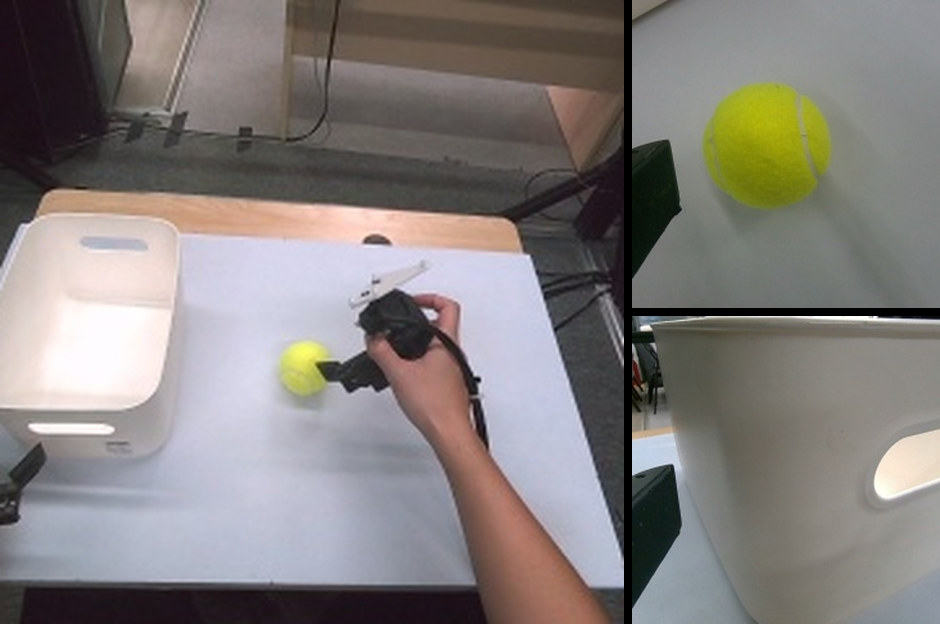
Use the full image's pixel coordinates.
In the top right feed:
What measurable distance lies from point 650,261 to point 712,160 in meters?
0.083

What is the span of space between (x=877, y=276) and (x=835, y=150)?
0.264 feet

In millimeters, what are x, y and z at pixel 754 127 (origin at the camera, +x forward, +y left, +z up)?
(128, 14, 12)

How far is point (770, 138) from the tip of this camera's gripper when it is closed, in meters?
0.028

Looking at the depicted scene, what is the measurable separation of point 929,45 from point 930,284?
17.0 cm

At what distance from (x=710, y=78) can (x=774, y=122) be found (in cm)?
10.8

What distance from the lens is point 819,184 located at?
0.180 meters

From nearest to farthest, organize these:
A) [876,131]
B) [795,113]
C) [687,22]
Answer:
[795,113] → [876,131] → [687,22]

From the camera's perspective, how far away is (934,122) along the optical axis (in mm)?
189

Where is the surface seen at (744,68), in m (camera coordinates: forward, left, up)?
(0.215, 0.032, 0.065)

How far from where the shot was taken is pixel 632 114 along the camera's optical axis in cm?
20.7

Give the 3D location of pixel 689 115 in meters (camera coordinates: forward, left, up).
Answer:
(0.203, 0.070, 0.027)

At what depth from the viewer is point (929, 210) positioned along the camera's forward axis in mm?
169

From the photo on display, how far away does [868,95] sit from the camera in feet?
0.654

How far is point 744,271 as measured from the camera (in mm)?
165

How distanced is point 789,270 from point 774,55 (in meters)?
0.154

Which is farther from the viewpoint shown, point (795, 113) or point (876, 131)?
point (876, 131)

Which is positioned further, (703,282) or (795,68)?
(795,68)

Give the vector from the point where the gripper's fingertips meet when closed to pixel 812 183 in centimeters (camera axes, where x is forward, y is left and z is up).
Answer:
(3.0, -0.1, -0.8)

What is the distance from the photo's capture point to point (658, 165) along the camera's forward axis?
81 millimetres

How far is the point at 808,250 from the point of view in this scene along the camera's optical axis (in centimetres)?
16.7

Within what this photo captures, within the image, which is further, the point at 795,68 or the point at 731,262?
the point at 795,68

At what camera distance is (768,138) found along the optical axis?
12.7 cm

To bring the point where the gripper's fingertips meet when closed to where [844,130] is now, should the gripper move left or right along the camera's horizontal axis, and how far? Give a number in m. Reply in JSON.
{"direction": "right", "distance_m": 0.028}

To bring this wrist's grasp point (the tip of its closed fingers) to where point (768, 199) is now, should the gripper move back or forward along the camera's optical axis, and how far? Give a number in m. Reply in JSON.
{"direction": "forward", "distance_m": 0.025}

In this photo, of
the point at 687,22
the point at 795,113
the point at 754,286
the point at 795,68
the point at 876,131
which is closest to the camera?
the point at 795,113
